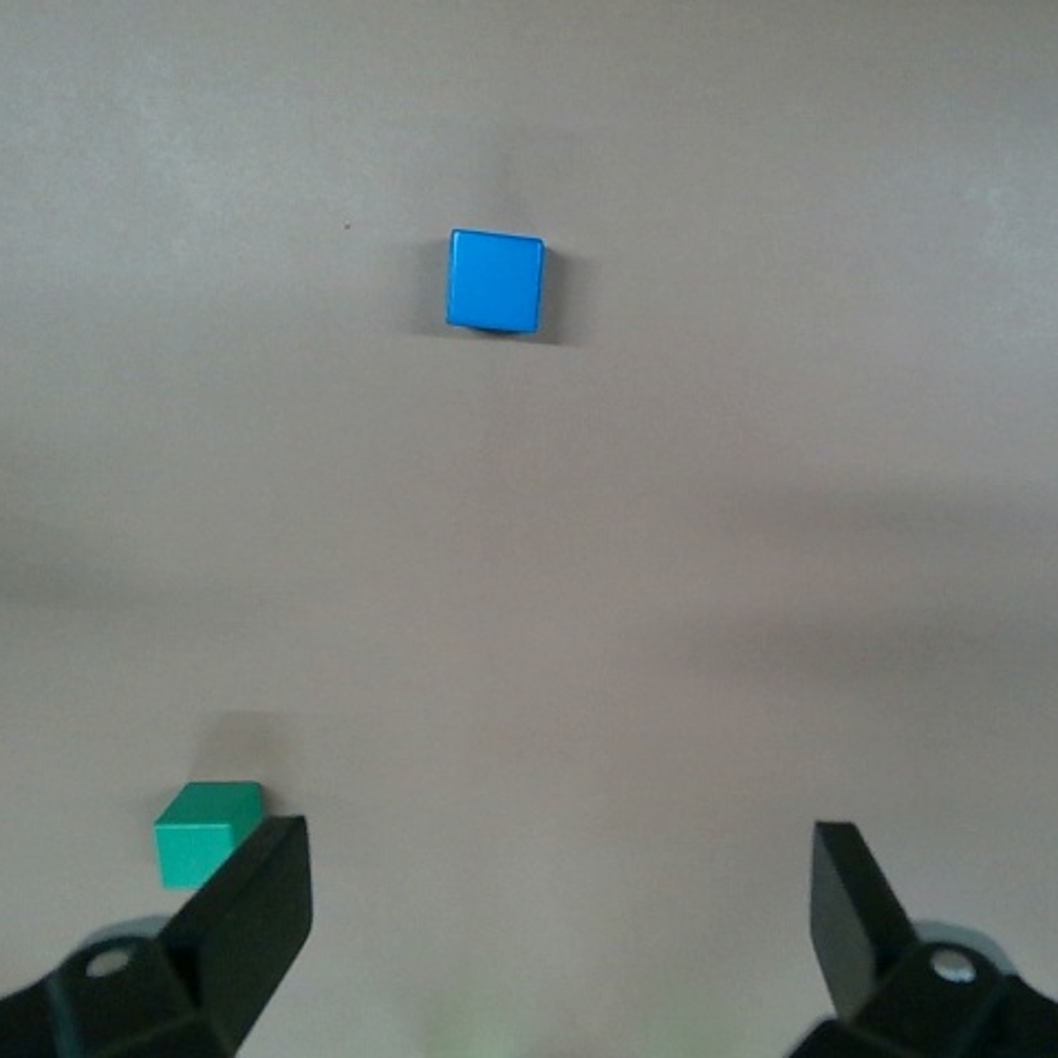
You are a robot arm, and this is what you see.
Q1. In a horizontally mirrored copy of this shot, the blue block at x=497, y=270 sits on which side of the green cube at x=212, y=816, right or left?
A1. left

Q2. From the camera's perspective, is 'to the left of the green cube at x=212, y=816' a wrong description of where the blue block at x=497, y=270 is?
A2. yes

